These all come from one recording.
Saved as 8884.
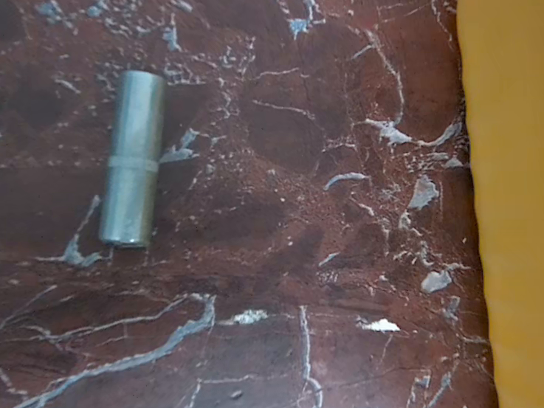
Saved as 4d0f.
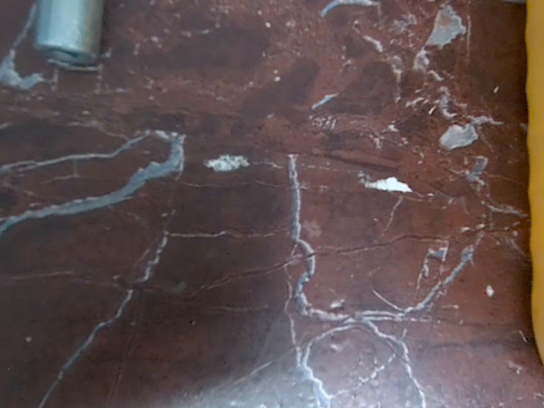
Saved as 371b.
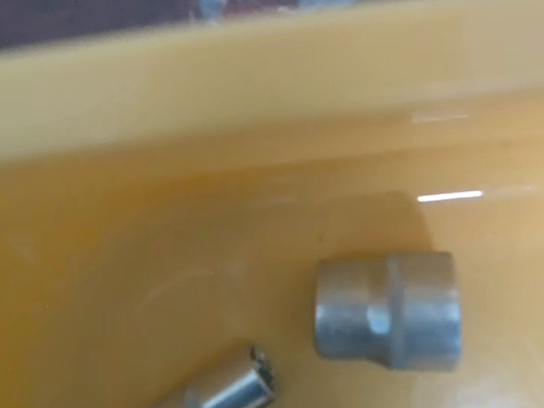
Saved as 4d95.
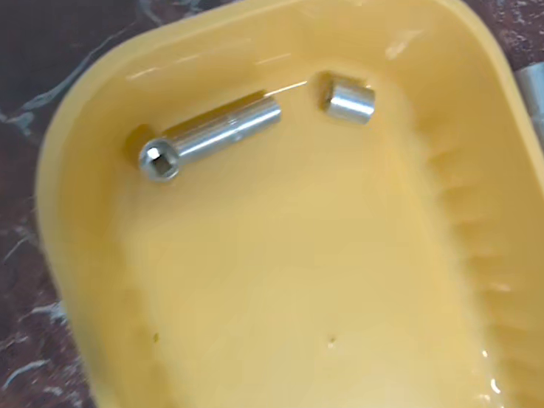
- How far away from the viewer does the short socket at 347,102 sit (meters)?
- Around 0.216 meters.
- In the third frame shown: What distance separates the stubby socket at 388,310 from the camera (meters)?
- 0.081 meters.
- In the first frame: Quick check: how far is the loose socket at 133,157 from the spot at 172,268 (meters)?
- Looks like 0.037 meters.
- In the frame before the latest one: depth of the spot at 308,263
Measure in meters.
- Roughly 0.092 meters.
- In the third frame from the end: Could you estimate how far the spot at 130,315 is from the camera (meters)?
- Approximately 0.136 meters.
